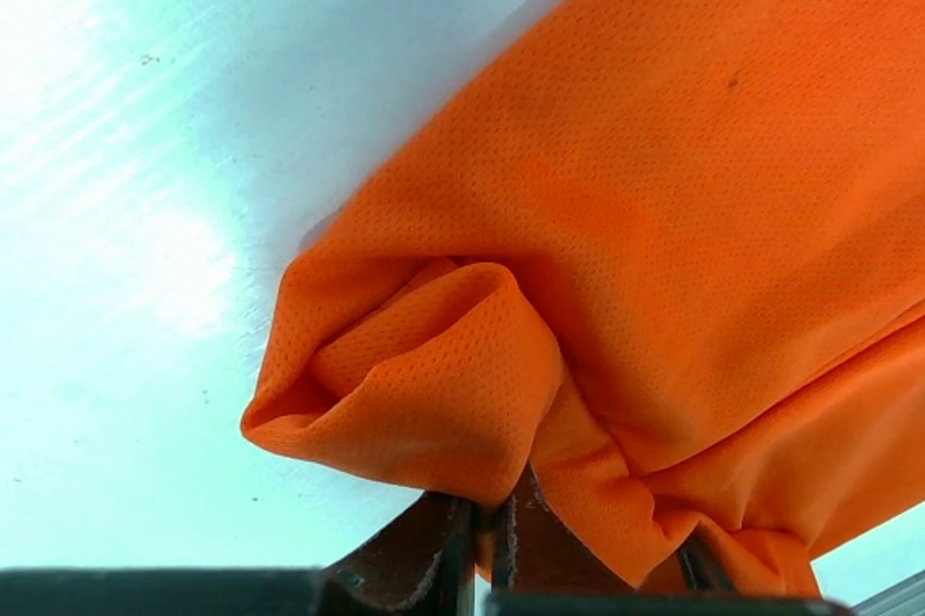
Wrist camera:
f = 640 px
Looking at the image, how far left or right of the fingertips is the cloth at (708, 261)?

Right 46mm.

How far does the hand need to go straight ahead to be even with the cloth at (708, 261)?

29mm.

